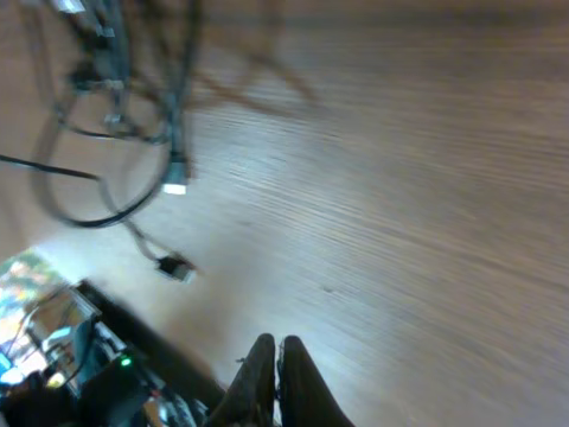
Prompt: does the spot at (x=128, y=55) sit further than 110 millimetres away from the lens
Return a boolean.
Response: True

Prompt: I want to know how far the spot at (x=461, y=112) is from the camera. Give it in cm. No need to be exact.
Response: Approximately 10 centimetres.

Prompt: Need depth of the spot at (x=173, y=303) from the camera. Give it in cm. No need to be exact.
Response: Approximately 35 centimetres.

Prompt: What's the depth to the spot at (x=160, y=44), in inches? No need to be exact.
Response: Approximately 7 inches.

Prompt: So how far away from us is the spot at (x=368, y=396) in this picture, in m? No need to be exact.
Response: Approximately 0.20 metres.

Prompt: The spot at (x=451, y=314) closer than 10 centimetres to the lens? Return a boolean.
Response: False

